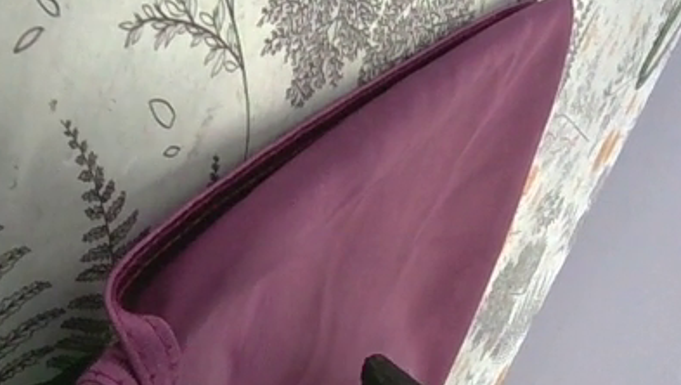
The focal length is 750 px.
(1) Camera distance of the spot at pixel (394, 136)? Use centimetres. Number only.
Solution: 19.6
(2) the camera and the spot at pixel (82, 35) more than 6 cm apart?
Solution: yes
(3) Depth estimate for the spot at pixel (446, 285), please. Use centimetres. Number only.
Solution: 29.1
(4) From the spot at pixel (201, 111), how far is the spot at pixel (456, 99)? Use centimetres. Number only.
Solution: 10.3
